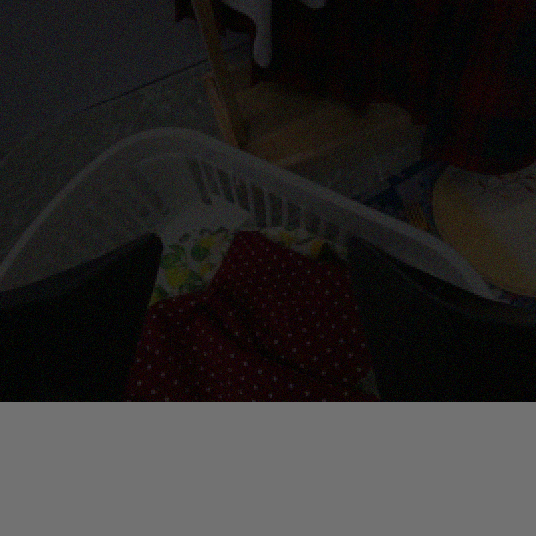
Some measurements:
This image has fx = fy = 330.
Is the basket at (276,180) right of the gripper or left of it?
right
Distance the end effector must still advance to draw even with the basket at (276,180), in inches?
5.3 inches
